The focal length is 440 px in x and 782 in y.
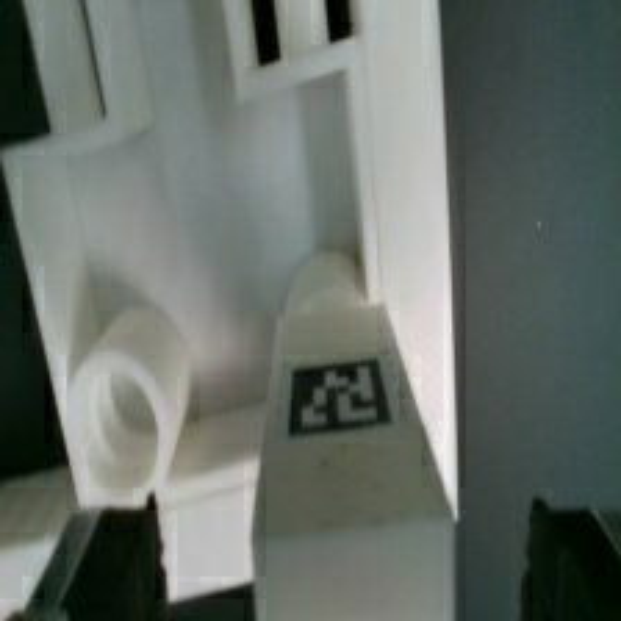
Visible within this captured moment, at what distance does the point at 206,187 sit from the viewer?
0.152 metres

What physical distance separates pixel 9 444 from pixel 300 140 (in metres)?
0.130

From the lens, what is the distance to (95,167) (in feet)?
0.491

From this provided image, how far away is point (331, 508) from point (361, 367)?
3.3 cm

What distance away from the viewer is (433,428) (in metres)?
0.140

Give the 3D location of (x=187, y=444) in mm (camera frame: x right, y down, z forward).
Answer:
(-46, 28, 157)

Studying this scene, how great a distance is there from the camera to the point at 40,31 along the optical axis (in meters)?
0.126

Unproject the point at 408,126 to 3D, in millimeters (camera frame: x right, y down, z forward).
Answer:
(26, -28, 122)

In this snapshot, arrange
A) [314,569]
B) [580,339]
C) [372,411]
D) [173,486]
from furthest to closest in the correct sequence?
[580,339] → [173,486] → [372,411] → [314,569]

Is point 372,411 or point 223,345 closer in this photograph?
point 372,411

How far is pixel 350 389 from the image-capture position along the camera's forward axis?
95 millimetres

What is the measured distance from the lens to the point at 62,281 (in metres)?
0.141

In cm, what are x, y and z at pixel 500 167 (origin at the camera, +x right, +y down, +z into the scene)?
(6.5, -2.7, 15.5)

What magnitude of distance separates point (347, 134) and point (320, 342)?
0.054 meters

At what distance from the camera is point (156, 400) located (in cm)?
13.8

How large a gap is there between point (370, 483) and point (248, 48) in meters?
0.084

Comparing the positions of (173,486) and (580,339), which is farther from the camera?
(580,339)

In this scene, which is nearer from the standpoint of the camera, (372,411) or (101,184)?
(372,411)

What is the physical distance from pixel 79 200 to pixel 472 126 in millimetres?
137

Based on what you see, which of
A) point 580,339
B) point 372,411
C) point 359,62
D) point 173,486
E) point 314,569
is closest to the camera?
point 314,569

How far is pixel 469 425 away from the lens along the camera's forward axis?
0.568ft

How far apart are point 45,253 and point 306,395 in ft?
0.297

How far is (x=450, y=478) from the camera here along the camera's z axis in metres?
0.144
